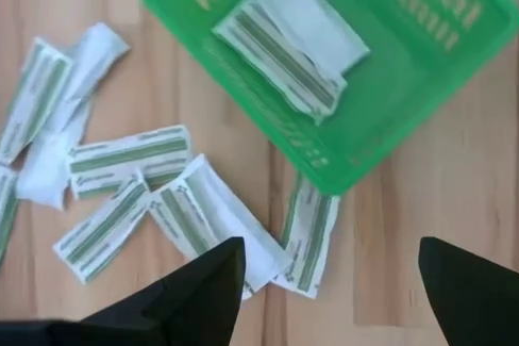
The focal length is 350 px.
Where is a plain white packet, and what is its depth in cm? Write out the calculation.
Pixel: (100, 48)
Edge pixels: (36, 203), (108, 27)
Size in pixels = √((108 - 36)² + (203 - 27)²) = 190 px
Actual size ≈ 12.7 cm
Distance = focal length × actual size / size in pixels = 350 × 12.7 / 190 = 23.4 cm
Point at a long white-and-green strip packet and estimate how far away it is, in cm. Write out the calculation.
Pixel: (48, 65)
Edge pixels: (7, 164), (55, 48)
Size in pixels = √((55 - 7)² + (164 - 48)²) = 126 px
Actual size ≈ 8.6 cm
Distance = focal length × actual size / size in pixels = 350 × 8.6 / 126 = 23.9 cm
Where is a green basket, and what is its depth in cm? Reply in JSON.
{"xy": [433, 38], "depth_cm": 19.1}
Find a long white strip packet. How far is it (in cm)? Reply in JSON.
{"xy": [154, 150], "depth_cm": 22.3}
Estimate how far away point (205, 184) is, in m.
0.21
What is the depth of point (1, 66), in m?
0.23
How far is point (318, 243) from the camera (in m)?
0.21
